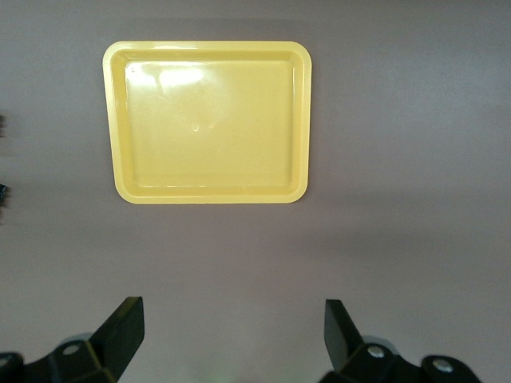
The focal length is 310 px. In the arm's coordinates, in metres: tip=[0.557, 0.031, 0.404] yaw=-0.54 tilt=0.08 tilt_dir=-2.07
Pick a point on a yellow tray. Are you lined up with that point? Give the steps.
Yellow tray: at (210, 116)
Going straight down, the gripper lands at: (248, 181)
Offset right in the image ≈ -0.064 m
Offset up in the image ≈ 0.117 m
Image right, in the arm's axes = (cos(yaw), sin(yaw)) = (cos(-0.54), sin(-0.54)) = (0.858, -0.514)
Image up, in the arm's axes = (-sin(yaw), cos(yaw)) = (0.514, 0.858)
Move = offset right × image right + offset up × image up = -0.064 × (0.858, -0.514) + 0.117 × (0.514, 0.858) = (0.005, 0.133) m
Goal = tip + move = (0.557, 0.031) + (0.005, 0.133) = (0.562, 0.164) m
Length of the move = √(0.005² + 0.133²) = 0.133 m
Lined up (within 0.02 m)? 0.133 ≥ 0.02, so no
